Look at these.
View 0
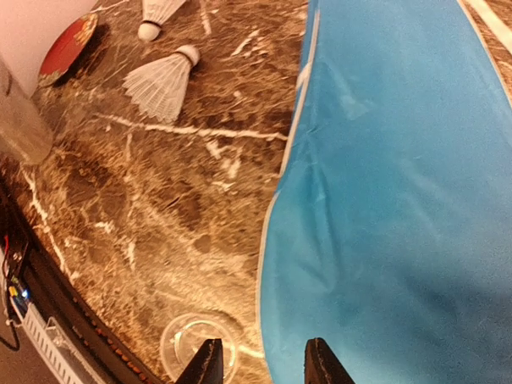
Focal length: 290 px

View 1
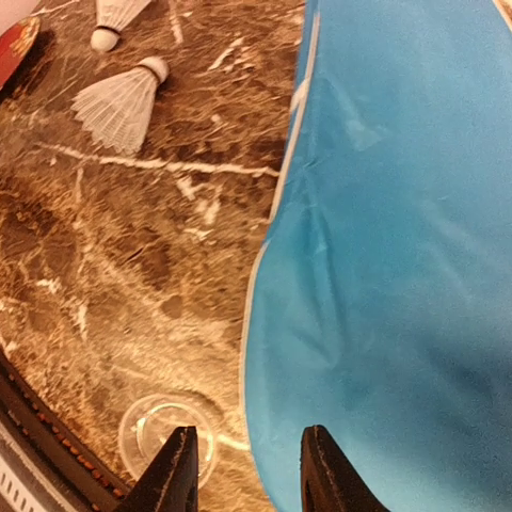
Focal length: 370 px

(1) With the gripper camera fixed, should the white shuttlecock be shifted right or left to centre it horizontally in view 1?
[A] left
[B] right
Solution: B
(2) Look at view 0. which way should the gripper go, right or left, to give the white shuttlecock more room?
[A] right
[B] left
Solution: A
